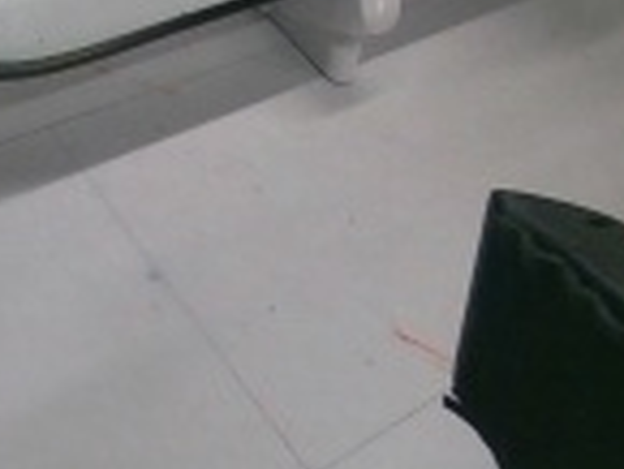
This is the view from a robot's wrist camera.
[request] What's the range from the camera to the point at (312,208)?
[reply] Roughly 0.216 meters.
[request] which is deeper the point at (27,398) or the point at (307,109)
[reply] Farther: the point at (307,109)
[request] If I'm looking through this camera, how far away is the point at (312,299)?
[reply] The point at (312,299) sits about 0.200 meters away.
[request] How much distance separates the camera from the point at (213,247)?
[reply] 0.198 meters from the camera.
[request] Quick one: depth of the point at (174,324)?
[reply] Maybe 0.183 meters.
